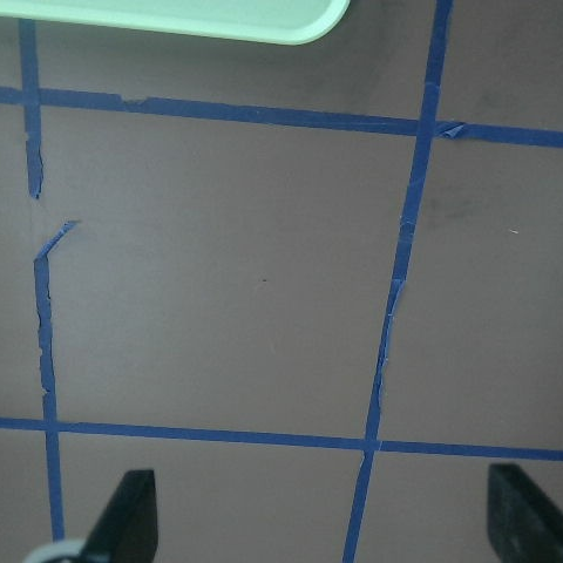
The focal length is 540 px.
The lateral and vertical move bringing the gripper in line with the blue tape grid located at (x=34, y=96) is 16.2 centimeters left and 15.3 centimeters up.
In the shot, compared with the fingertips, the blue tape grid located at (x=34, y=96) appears higher.
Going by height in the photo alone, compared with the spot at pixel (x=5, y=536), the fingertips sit higher.
